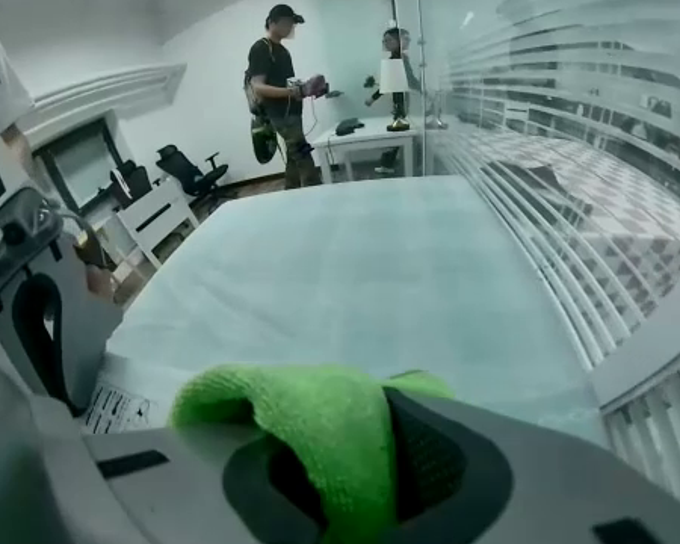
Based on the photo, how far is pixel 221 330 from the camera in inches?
9.82

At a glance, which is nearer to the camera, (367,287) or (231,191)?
(367,287)

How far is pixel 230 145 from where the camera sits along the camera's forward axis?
10.984ft

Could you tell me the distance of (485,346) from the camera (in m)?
0.168

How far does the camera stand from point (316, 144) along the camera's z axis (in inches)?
48.42

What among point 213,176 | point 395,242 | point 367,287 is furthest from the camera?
point 213,176

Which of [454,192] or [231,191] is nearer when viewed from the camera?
[454,192]

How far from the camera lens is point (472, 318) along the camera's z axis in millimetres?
192

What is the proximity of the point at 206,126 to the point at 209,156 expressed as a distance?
0.509 meters

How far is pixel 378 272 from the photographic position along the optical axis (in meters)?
0.265

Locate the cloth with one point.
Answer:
(299,410)

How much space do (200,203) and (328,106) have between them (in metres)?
2.508

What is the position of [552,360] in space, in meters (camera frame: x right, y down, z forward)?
(0.179, 0.076, 0.138)

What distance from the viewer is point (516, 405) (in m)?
0.126

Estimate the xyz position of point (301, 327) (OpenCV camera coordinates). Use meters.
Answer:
(-0.040, 0.056, 0.230)

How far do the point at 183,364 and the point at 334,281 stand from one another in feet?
0.645

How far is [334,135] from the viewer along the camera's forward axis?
4.290 ft

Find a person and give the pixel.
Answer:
(281, 86)

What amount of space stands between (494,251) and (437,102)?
0.750 meters
